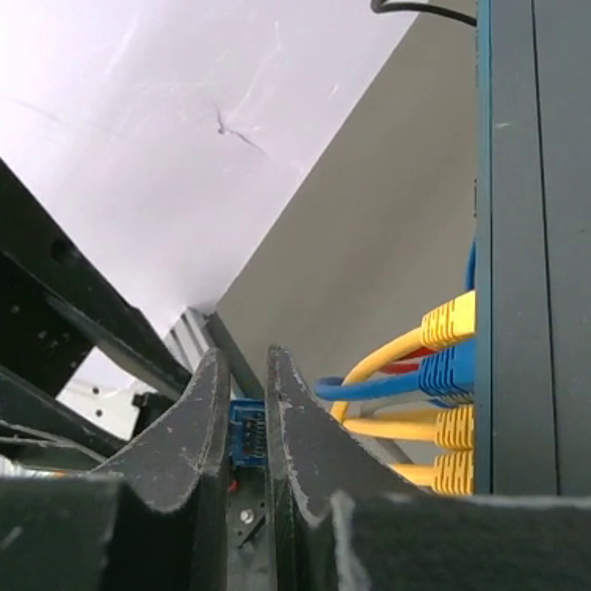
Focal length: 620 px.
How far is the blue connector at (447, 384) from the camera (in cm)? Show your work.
Actual size ≈ 1.7 cm
Endpoints: (447, 348), (447, 406)
Size in the image = 406 − 348 = 58 px
Distance = focal length × actual size / size in the image = 620 × 1.7 / 58 = 18.2 cm
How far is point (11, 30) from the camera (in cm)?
72.4
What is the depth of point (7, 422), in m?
0.18
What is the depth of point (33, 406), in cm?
18.9
